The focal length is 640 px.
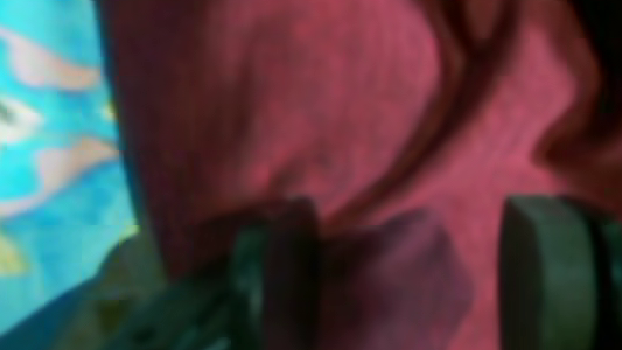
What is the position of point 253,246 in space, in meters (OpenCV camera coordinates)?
(-0.008, 0.011, 0.094)

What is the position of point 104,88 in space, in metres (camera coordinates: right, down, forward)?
(-0.035, -0.014, 0.124)

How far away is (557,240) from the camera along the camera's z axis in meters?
0.085

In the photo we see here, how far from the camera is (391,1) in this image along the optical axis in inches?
5.42

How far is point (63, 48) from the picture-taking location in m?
0.121

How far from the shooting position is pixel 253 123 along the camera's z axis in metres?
0.119

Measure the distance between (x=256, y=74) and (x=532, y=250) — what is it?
0.058 m

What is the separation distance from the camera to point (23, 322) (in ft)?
0.380

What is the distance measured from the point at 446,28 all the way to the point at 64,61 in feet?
0.257

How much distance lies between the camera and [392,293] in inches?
5.26

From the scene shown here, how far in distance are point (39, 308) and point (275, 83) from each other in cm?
5.7

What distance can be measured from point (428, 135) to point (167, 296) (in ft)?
0.243

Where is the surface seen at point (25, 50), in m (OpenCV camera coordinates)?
(-0.045, -0.019, 0.118)

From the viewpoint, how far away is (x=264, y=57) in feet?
0.394

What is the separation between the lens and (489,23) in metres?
0.151

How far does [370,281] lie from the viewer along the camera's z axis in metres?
0.132
